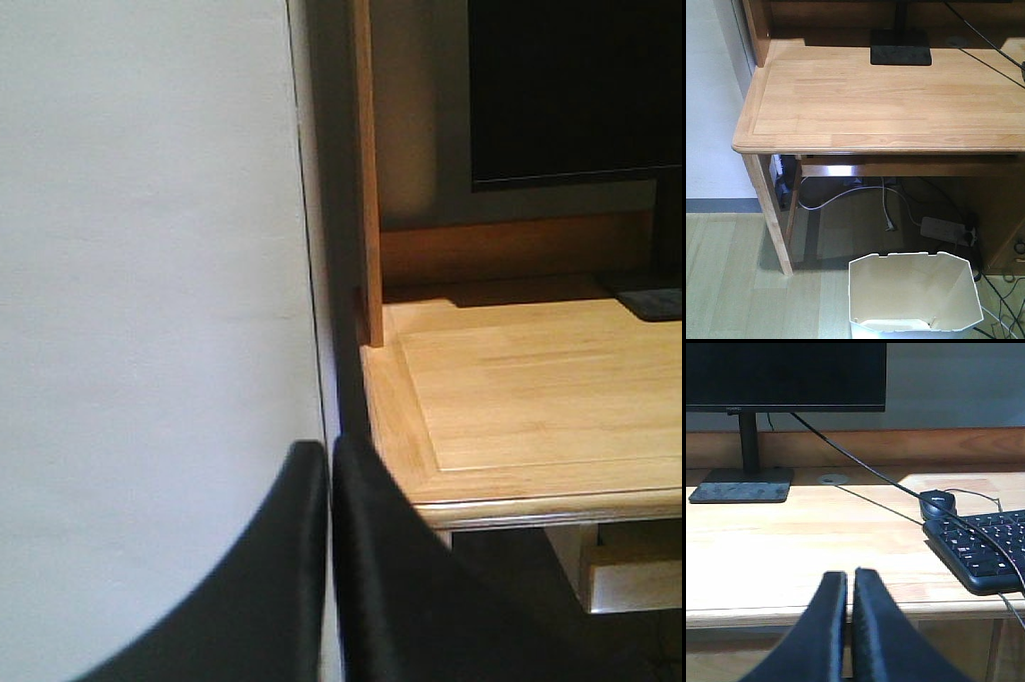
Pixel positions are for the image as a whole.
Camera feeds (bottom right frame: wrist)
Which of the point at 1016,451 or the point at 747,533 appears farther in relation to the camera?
the point at 1016,451

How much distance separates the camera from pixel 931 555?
0.627m

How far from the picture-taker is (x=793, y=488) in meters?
0.859

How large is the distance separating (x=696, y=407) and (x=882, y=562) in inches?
17.31

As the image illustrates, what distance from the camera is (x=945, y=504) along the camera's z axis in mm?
721

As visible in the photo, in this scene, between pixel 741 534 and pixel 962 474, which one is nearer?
pixel 741 534

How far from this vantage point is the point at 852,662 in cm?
11.0

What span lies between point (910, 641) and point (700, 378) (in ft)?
2.533

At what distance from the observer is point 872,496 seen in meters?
0.832

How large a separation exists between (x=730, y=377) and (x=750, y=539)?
0.295 meters

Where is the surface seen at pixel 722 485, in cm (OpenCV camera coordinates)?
(-25.5, -5.2, 84.9)

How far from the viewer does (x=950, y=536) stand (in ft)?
1.997

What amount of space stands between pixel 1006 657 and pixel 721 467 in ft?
2.237

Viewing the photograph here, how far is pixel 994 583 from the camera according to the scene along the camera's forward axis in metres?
0.537

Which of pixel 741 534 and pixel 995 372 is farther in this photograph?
pixel 995 372

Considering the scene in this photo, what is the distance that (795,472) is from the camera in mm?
944

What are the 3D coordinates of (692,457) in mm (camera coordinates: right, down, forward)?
(-353, -119, 961)
